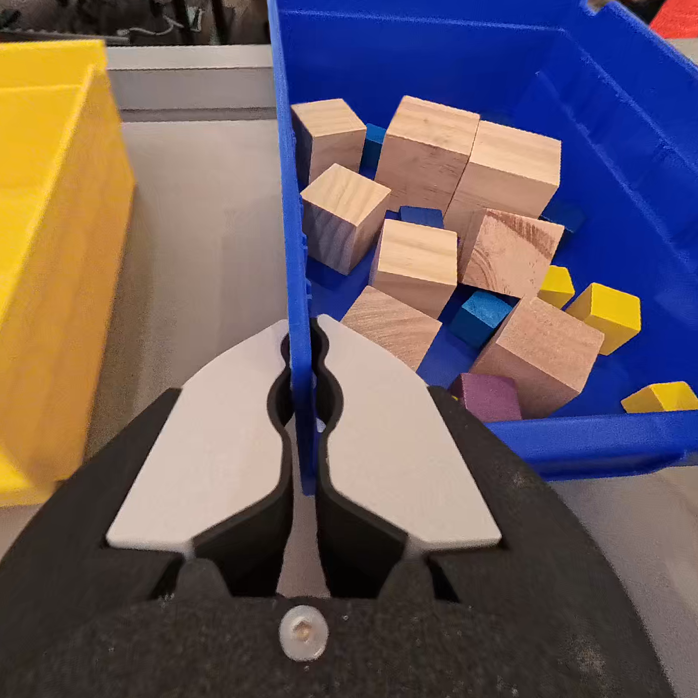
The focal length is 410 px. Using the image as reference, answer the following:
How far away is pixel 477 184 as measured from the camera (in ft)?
0.789

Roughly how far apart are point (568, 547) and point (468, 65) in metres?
0.334

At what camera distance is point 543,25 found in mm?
291

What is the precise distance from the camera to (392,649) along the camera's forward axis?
48 mm

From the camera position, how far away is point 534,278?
0.711 feet

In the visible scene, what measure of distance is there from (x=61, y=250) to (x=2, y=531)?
0.145 m

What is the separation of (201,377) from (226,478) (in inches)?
1.26

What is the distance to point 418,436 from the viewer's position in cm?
8.4

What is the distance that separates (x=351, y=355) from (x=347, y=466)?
0.122 ft

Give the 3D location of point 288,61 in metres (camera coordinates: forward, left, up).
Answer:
(0.274, 0.042, 0.195)

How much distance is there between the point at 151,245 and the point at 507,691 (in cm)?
33.2

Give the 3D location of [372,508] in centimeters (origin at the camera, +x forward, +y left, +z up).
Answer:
(6.8, -0.3, -2.7)

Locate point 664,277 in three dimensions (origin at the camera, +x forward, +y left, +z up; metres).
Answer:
(0.226, -0.160, 0.036)

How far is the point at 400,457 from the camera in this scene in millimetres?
79

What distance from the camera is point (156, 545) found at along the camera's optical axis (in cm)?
6.0

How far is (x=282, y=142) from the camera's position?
152 millimetres

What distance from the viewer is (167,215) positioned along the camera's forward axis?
1.063ft
